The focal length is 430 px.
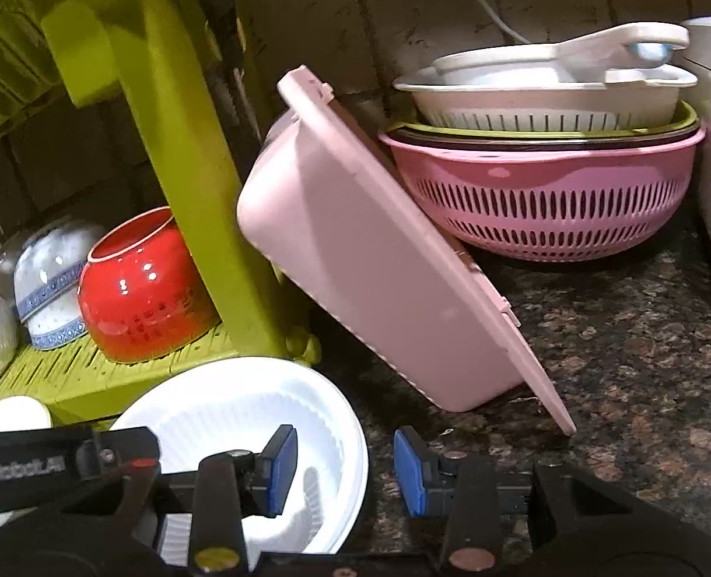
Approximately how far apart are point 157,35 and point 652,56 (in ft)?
0.65

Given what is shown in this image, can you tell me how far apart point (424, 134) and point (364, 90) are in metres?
0.19

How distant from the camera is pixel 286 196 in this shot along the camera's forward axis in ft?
0.48

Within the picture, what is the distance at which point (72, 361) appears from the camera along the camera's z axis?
26.8 cm

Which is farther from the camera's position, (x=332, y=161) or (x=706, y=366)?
(x=706, y=366)

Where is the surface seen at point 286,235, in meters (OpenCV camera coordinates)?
(-0.025, -0.019, 0.155)

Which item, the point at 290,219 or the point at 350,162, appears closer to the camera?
the point at 350,162

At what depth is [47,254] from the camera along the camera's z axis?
28.4cm

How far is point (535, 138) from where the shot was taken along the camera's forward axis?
0.22 metres

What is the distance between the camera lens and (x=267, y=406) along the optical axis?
0.18 metres

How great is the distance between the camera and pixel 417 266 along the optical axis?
0.16 metres

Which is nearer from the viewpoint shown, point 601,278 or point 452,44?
point 601,278

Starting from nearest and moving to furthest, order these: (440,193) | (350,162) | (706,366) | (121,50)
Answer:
(350,162) < (121,50) < (706,366) < (440,193)

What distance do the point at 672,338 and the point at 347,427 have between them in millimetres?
219

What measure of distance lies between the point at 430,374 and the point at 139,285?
16.6 cm

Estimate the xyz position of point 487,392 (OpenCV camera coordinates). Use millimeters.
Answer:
(67, 51, 207)

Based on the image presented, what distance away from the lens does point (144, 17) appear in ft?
0.41

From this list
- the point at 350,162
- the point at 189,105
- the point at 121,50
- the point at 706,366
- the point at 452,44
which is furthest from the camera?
the point at 452,44

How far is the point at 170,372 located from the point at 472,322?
0.16m

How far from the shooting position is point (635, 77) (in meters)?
0.18

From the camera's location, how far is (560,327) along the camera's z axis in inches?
10.17

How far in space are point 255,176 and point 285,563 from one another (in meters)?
0.14

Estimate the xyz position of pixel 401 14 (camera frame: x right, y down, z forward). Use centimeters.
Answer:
(4.8, -28.3, 38.2)
